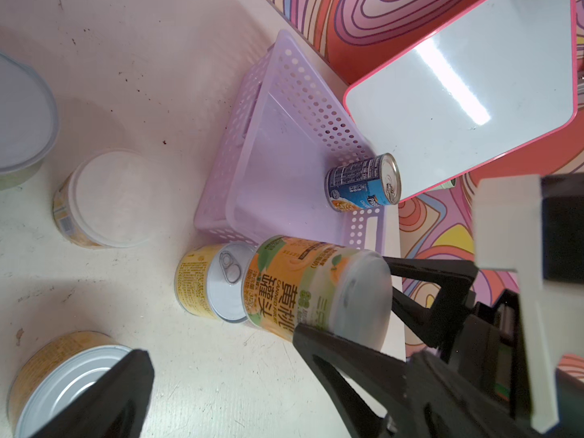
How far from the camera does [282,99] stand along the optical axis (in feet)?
1.384

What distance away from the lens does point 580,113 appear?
582 mm

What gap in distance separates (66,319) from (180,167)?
0.165 metres

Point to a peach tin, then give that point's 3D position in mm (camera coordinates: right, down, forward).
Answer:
(290, 287), at (-2, 46, 194)

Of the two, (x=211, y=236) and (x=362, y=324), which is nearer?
(x=362, y=324)

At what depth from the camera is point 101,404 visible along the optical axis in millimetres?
73

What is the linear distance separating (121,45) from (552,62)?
2.064 ft

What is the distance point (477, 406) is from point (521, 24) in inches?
22.45

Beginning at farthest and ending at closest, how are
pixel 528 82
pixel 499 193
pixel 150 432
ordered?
pixel 528 82, pixel 150 432, pixel 499 193

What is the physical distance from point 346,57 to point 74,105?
549mm

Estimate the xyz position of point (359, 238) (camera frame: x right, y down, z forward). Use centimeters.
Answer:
(13.0, 3.4, 53.8)

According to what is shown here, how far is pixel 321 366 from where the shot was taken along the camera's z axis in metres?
0.170

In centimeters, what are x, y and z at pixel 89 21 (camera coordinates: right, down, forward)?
(-18.9, -17.2, 23.8)

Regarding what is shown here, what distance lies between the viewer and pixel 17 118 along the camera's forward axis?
154mm

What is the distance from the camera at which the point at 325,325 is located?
17.3 centimetres

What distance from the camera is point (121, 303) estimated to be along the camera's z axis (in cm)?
24.0

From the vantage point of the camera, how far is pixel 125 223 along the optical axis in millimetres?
183

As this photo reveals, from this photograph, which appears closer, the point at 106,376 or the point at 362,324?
the point at 106,376
